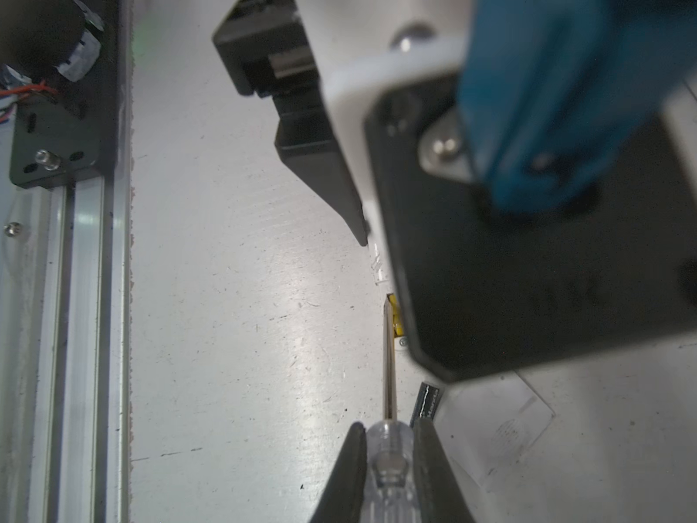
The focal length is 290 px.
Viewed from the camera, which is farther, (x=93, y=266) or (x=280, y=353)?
(x=93, y=266)

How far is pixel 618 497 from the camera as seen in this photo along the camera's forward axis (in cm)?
11.4

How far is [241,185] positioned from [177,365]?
0.365 ft

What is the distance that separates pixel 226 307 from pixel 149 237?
7.5 centimetres

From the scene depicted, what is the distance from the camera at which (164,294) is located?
196mm

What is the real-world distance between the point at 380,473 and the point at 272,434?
0.101m

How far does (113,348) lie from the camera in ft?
0.639

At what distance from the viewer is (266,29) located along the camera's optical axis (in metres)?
0.070

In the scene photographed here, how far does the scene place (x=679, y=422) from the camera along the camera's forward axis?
115 mm

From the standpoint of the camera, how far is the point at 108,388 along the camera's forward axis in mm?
189

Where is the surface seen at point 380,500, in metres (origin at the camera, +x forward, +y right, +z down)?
(0.073, 0.008, 0.059)

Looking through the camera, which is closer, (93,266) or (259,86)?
(259,86)

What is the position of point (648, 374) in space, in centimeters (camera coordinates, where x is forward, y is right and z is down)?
(12.3, 14.5, 5.1)

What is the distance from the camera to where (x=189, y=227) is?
0.673 feet

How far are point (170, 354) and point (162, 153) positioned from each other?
132mm

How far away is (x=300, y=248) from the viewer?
18.3cm

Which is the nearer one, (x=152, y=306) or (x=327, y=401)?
(x=327, y=401)

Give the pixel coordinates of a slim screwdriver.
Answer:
(388, 362)
